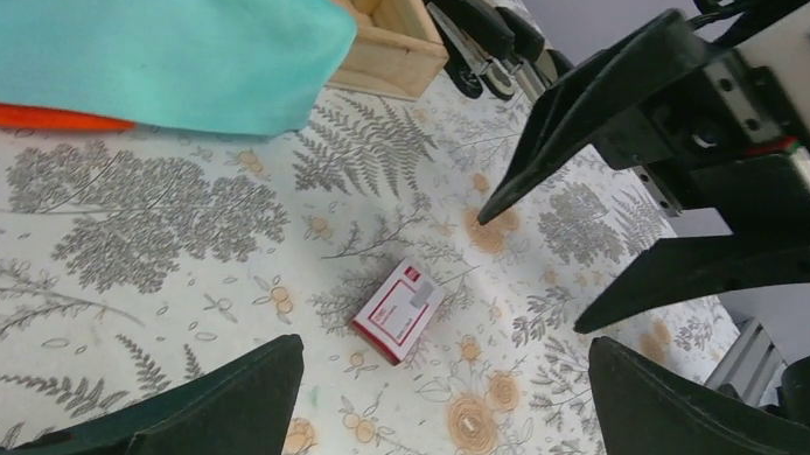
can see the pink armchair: no
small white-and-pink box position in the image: (399, 310)
